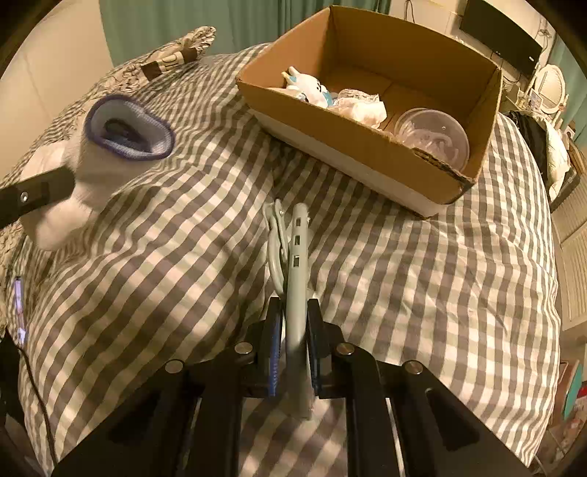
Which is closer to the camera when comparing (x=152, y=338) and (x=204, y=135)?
(x=152, y=338)

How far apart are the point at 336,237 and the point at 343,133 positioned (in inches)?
3.88

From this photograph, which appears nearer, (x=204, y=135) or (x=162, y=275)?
(x=162, y=275)

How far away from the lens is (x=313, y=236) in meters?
0.23

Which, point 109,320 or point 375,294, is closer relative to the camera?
point 109,320

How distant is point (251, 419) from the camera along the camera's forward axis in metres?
0.11

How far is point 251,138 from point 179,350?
0.21 m

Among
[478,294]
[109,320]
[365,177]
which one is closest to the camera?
[109,320]

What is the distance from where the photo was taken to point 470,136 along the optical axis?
15.3cm

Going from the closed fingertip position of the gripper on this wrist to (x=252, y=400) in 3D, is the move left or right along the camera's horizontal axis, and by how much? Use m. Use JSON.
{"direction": "left", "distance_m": 0.027}

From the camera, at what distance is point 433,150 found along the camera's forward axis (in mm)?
144

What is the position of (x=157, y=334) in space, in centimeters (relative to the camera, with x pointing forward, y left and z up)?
(11.7, 8.6, -5.6)

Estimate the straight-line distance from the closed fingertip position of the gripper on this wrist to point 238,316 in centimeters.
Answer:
5.9

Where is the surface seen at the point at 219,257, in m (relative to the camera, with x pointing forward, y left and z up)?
(0.171, 0.058, -0.009)

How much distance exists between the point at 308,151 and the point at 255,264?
128mm

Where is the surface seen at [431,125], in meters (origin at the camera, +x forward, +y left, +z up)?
(0.140, -0.113, 0.098)

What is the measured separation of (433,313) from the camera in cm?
13.4

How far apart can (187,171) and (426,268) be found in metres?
0.22

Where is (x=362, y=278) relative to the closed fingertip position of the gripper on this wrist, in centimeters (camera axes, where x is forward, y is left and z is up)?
(4.4, -5.4, 1.0)

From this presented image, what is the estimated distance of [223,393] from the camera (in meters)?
0.05

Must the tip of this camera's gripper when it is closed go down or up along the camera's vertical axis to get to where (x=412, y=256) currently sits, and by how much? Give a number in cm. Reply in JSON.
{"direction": "up", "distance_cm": 2.8}

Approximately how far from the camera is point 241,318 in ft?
0.55

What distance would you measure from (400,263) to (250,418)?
0.519 feet

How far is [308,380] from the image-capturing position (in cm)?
8.3

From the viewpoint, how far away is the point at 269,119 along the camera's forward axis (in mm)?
201

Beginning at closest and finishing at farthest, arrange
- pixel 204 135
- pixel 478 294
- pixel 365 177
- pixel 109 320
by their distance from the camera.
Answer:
pixel 109 320, pixel 478 294, pixel 365 177, pixel 204 135

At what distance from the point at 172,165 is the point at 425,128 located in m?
0.24
